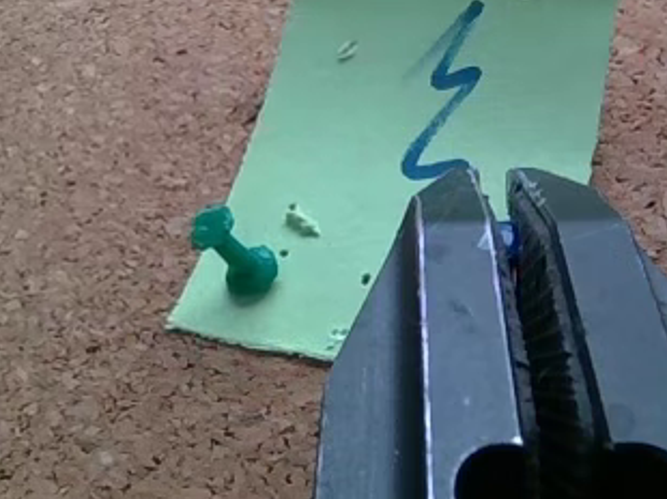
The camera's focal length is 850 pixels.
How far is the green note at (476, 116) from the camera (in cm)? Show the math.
Physical size ≈ 5.1 cm
Edge pixels: (280, 56), (591, 152)
Size in pixels = sqrt((591 - 280)^2 + (152 - 56)^2) = 325 px
Depth = focal length * physical size / size in pixels = 850 * 5.1 / 325 = 13.3 cm
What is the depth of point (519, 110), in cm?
12.1
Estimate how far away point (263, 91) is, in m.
0.139
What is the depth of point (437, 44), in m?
0.128
